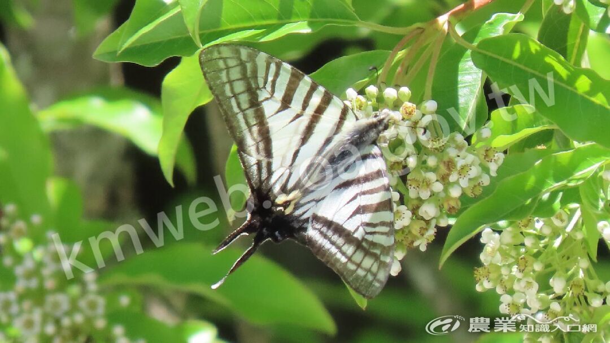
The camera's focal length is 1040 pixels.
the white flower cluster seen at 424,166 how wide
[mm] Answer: ~26 millimetres.
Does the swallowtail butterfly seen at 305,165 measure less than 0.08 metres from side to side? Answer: Yes.
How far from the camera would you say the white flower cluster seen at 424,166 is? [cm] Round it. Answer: ~18 centimetres.
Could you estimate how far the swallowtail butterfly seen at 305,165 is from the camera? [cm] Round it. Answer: ~20 centimetres.
